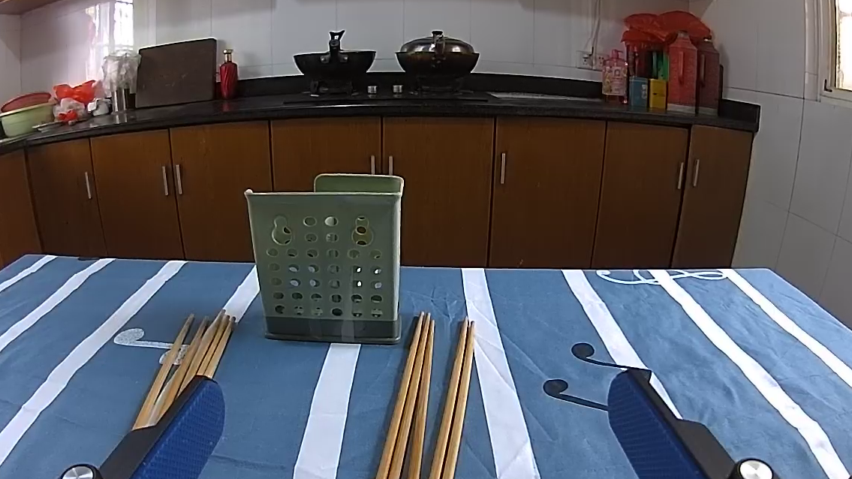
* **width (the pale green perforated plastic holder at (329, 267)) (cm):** 13.0
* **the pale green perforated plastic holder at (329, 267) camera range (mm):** 395
